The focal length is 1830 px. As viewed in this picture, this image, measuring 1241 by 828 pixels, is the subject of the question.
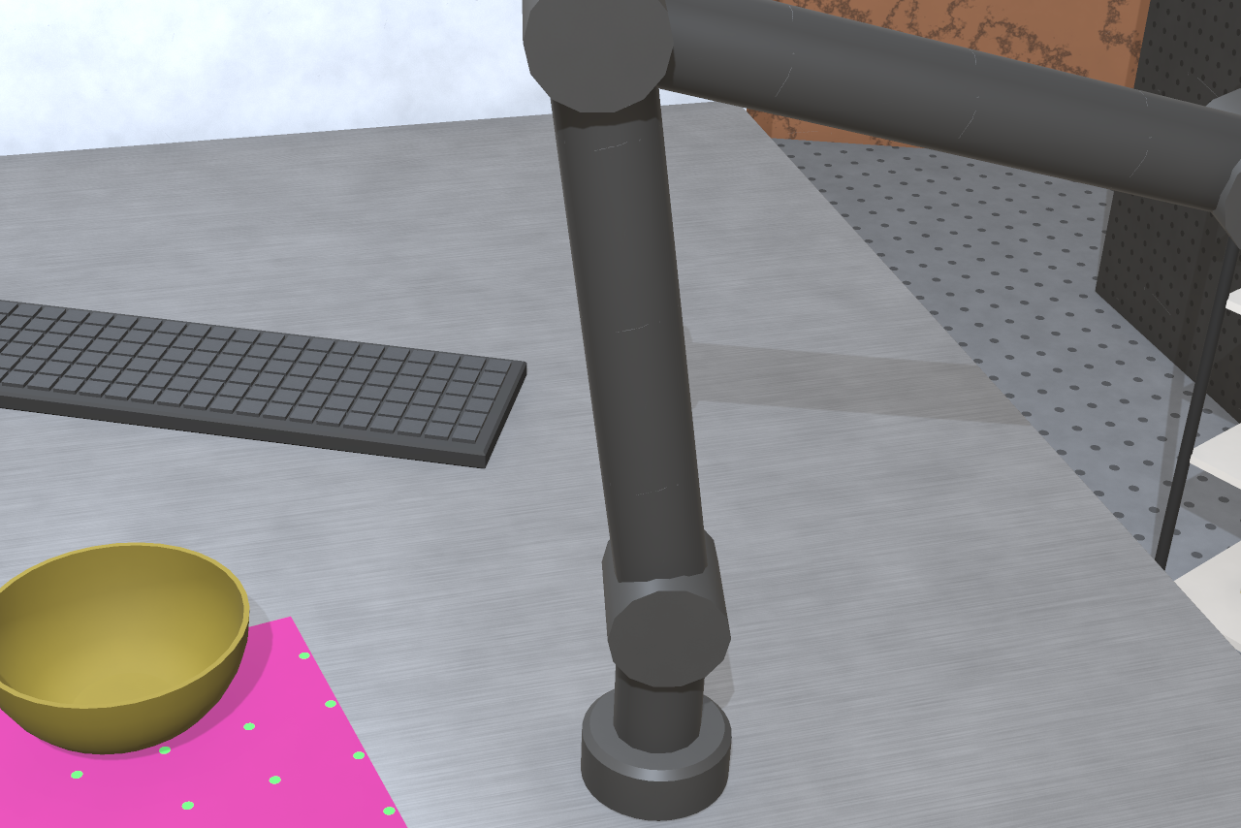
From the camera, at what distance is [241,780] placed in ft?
3.152

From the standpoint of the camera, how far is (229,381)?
1.291 m

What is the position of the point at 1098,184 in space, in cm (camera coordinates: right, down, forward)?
(21.9, -10.5, 83.6)

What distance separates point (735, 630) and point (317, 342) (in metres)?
0.423

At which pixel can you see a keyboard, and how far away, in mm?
[256,384], 1284 mm

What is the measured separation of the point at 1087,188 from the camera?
11.399ft

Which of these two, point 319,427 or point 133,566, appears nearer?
point 133,566

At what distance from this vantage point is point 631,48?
73.5 cm

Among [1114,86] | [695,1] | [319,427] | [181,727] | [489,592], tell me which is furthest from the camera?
[319,427]

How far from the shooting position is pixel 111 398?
1264 mm

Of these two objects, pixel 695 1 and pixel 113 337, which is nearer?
pixel 695 1

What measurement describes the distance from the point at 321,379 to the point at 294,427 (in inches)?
2.50

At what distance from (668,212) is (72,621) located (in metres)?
0.450

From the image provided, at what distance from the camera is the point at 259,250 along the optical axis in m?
1.501

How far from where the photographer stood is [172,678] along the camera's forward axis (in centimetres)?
102.2

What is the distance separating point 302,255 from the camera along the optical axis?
149.6 cm

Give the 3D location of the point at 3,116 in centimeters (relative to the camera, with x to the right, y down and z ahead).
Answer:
(-55.1, -26.5, 162.9)

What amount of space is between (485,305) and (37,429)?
357 millimetres
